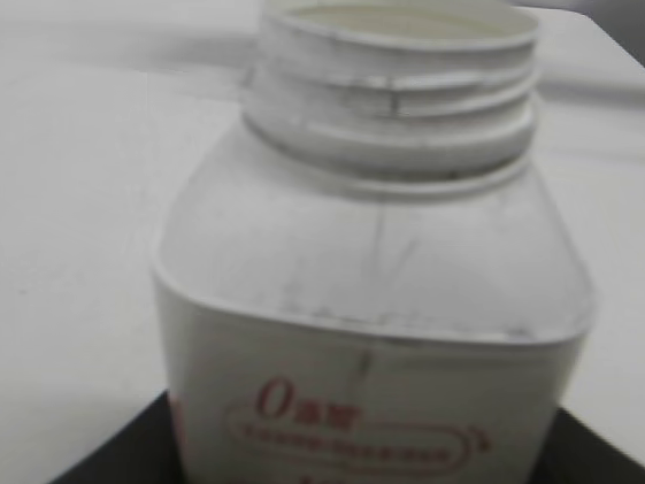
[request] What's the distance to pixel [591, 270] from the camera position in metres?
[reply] 0.235
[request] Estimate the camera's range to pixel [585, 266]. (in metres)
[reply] 0.235
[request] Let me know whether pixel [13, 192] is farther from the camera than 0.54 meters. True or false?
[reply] false
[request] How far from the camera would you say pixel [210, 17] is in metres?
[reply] 0.512
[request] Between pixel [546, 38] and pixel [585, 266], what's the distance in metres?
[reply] 0.355
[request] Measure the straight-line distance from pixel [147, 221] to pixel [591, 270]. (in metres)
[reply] 0.189
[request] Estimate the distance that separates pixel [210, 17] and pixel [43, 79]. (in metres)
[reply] 0.189
